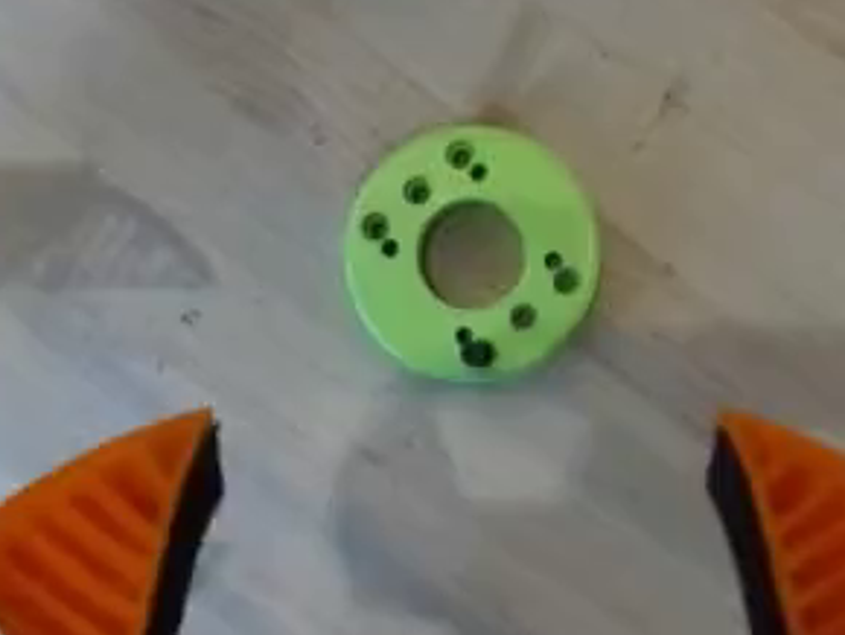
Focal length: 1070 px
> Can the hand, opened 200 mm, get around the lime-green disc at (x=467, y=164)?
yes
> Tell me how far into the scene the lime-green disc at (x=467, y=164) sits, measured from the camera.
It's roughly 0.380 m from the lens.
